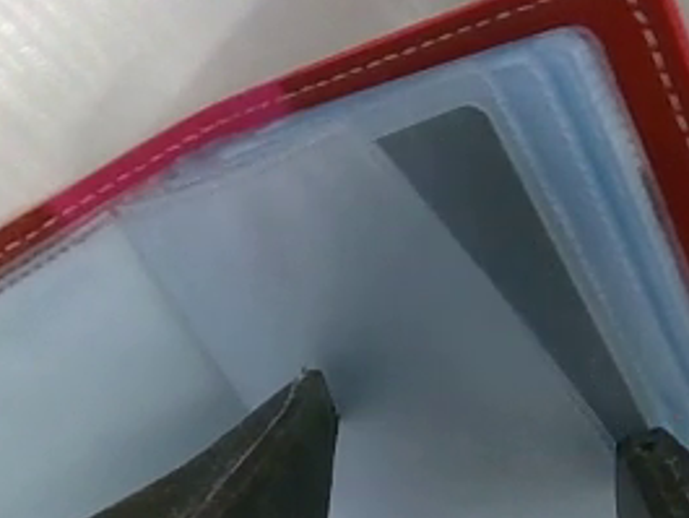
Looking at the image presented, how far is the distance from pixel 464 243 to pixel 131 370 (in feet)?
0.188

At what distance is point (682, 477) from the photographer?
111mm

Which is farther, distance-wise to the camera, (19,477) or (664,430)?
(19,477)

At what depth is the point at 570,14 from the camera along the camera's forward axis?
0.396 ft

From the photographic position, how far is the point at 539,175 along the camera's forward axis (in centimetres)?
12.6

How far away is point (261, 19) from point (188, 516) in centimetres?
8.5

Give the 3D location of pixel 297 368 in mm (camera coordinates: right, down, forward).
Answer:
(-7, 17, 156)

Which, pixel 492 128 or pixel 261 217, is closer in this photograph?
pixel 492 128

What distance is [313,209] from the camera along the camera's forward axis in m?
0.141

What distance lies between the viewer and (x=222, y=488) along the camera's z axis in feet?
0.369

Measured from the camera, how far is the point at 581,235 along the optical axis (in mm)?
128

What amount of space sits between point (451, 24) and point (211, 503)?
0.064m

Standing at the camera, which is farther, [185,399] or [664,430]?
[185,399]

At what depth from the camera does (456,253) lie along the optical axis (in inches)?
5.36

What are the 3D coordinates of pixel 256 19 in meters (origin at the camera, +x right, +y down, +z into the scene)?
(-0.013, -0.036, 0.163)

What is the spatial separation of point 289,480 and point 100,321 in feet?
0.154

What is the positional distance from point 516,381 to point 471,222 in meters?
0.025

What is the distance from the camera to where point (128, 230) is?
0.157m

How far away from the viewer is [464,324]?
0.141 metres

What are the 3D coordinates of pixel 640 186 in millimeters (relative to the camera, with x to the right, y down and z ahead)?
(37, -9, 125)
